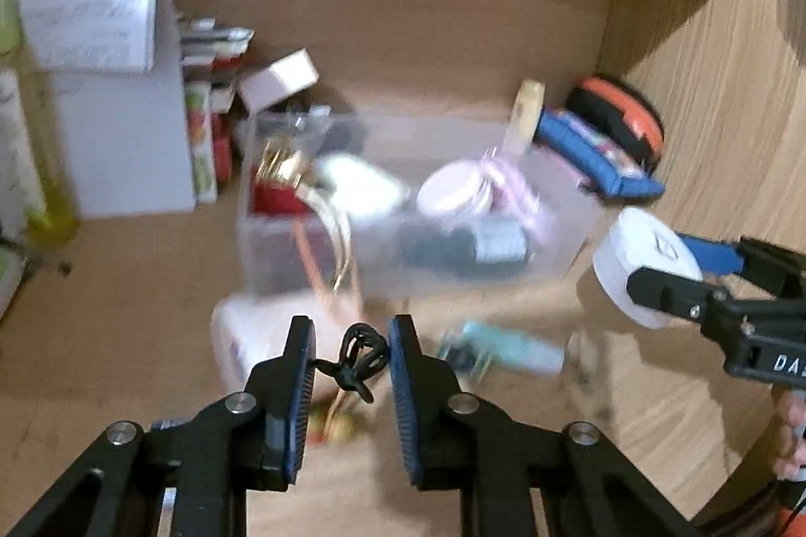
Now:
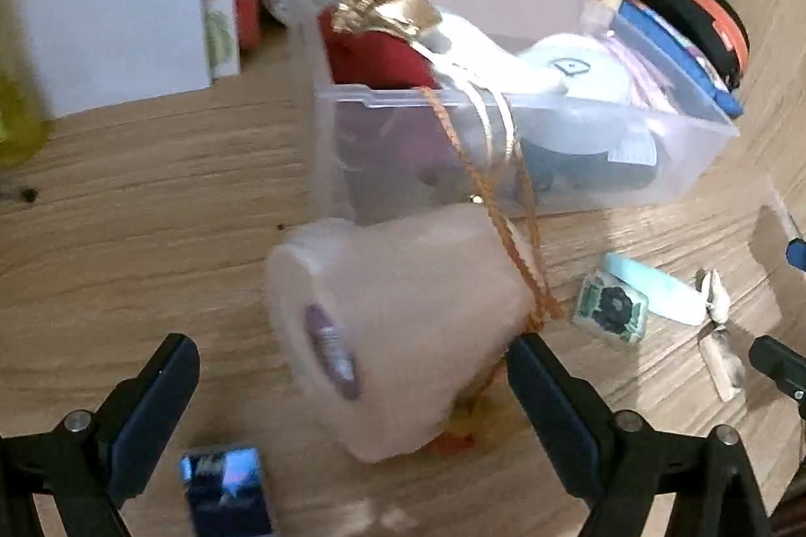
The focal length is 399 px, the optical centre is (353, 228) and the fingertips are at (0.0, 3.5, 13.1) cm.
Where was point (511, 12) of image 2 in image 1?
[425, 144]
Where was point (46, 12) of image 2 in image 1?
[82, 141]
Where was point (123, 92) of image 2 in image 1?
[134, 206]
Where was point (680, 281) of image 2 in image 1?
[543, 339]
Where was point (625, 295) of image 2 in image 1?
[472, 348]
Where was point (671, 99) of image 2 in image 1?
[540, 201]
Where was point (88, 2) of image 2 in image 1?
[112, 140]
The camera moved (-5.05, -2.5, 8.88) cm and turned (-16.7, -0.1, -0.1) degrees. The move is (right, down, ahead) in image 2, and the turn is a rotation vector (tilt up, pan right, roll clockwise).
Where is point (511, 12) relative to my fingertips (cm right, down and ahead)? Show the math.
Same point in image 1: (425, 144)
Lens distortion: too large to triangulate
Depth ~ 24.6 cm
Right of the camera ~ 11.7 cm
Down from the camera ~ -15.9 cm
Offset = (right, down, depth) - fingertips = (11.7, -15.9, 24.6) - (0.0, 3.5, 13.1) = (11.7, -19.4, 11.5) cm
Would the fingertips close on that exact spot? no
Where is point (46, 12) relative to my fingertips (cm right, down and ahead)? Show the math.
Same point in image 1: (82, 141)
Lens distortion: too large to triangulate
Depth ~ 15.5 cm
Right of the camera ~ -18.0 cm
Down from the camera ~ -12.7 cm
Offset = (right, down, depth) - fingertips = (-18.0, -12.7, 15.5) - (0.0, 3.5, 13.1) = (-18.0, -16.2, 2.4) cm
Would the fingertips close on that exact spot? no
